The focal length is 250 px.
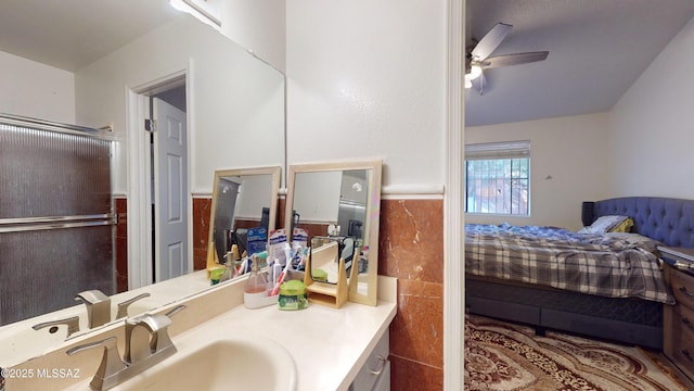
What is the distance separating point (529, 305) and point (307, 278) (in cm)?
206

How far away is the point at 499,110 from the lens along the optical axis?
12.3 feet

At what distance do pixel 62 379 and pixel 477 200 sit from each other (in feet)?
16.4

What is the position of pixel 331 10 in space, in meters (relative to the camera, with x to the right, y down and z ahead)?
(-0.07, -0.79, 1.09)

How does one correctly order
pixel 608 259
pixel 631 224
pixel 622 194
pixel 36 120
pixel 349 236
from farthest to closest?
pixel 622 194 → pixel 631 224 → pixel 608 259 → pixel 349 236 → pixel 36 120

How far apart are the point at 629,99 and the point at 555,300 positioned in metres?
2.84

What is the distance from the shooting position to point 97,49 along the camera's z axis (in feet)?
2.06

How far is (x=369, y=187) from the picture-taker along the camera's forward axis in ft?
3.25

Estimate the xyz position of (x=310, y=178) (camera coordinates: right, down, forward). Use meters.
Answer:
(-0.16, -0.07, 1.11)

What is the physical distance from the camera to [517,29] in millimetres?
2234

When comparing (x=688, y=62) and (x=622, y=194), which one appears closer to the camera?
(x=688, y=62)

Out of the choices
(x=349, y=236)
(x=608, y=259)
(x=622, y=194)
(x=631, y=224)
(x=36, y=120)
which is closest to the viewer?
(x=36, y=120)

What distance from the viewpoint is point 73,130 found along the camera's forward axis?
562mm

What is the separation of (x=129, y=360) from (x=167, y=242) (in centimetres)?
32

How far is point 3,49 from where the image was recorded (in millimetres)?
480

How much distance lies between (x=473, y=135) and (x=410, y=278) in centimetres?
419

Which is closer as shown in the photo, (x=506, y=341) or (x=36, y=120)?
(x=36, y=120)

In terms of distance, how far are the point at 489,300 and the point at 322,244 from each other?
1.89m

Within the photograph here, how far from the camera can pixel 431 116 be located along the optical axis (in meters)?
0.92

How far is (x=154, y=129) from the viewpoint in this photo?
74 centimetres

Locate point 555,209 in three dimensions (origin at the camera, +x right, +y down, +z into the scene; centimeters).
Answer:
(315, 20, 384)

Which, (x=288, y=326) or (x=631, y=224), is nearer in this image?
(x=288, y=326)

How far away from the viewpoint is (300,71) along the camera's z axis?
1.16m
